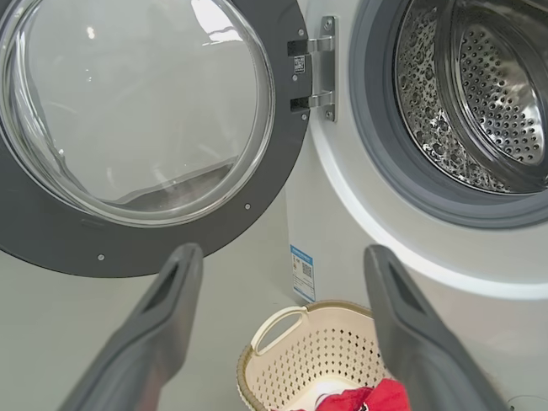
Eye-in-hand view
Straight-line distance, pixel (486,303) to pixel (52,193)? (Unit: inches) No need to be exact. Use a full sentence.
The vector from pixel (486,303) to pixel (52,193) has a length of 19 in.
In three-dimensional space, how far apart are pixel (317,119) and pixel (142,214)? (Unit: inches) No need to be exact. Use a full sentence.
A straight line from pixel (317,119) to pixel (142,214) would be 12 in long.
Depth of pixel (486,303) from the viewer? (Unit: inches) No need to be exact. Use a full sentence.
From the lens, pixel (486,303) is about 18 in away.
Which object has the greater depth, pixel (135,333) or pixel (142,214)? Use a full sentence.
Of pixel (135,333) and pixel (142,214), the one with the larger depth is pixel (142,214).
